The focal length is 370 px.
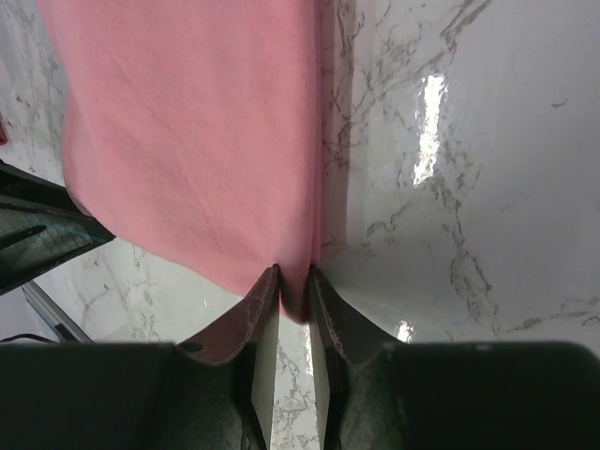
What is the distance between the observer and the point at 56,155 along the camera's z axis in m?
0.31

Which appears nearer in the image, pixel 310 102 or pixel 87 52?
pixel 310 102

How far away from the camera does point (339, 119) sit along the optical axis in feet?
0.39

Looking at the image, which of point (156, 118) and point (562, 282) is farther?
point (156, 118)

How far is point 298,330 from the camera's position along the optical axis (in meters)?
0.17

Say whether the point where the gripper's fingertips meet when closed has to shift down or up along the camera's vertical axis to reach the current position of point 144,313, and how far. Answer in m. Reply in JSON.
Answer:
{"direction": "down", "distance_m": 0.053}

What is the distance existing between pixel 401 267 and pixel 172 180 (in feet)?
0.34

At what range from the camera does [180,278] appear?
237 mm

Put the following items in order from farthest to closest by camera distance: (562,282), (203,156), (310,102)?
(203,156) > (310,102) > (562,282)

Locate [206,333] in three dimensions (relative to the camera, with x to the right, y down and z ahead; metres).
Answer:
(-0.021, 0.025, 0.085)

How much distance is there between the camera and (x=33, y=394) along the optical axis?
31mm

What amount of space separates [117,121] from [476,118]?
143 mm

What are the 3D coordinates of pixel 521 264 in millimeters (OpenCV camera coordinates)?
(60, 10, 98)

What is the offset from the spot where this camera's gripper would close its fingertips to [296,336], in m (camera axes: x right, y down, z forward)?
(0.001, 0.032, 0.028)

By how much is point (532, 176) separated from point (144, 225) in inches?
6.22

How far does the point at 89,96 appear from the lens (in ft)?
0.53

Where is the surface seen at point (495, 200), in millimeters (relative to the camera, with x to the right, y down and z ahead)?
(52, -7, 96)

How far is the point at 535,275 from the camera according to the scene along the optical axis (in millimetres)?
96

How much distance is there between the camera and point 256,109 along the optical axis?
12.4 cm

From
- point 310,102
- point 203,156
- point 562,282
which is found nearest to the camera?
point 562,282

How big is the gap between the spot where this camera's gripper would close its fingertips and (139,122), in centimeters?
9.3

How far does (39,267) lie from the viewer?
21.3cm

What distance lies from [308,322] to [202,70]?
4.18 inches

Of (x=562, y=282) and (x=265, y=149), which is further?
(x=265, y=149)

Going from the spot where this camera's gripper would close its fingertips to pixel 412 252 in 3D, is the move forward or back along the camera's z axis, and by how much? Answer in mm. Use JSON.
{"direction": "back", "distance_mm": 31}

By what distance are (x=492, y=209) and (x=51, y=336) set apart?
2.590 ft

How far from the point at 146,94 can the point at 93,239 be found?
0.11 meters
